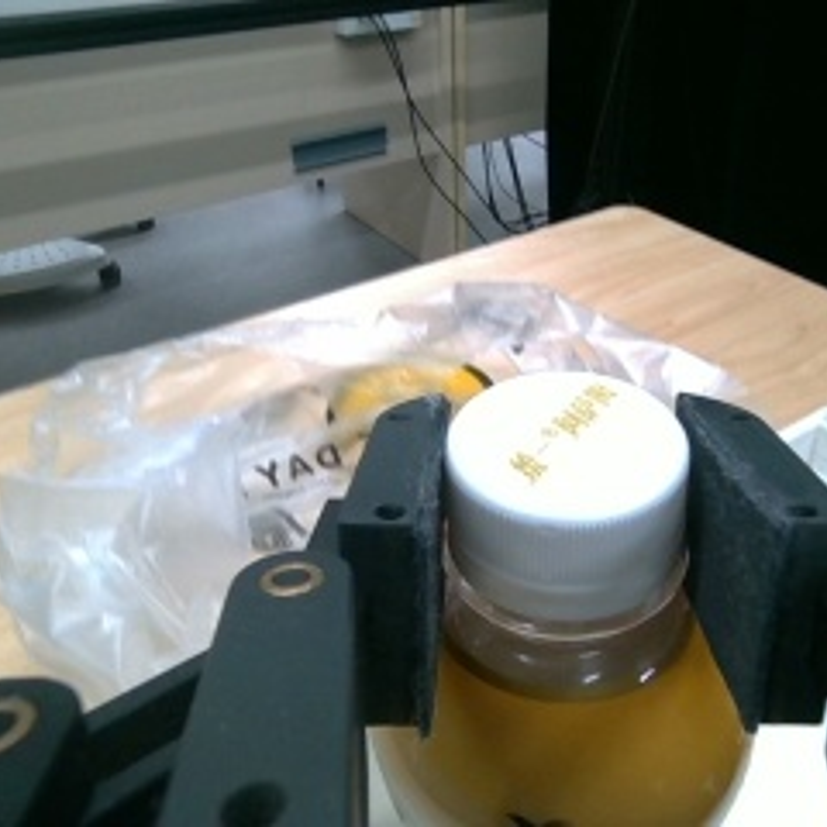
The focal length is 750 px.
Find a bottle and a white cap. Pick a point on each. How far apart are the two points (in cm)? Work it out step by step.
Bottle: at (587, 735), depth ≈ 8.1 cm
White cap: at (559, 577), depth ≈ 8.0 cm
Offset across the image ≈ 1.8 cm
Depth offset = 8.1 - 8.0 = 0.1 cm
Distance = sqrt(offset across the image^2 + depth offset^2) = sqrt(1.8^2 + 0.1^2) = 1.8 cm
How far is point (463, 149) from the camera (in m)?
1.72
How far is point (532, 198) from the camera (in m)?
2.02
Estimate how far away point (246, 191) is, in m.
1.49
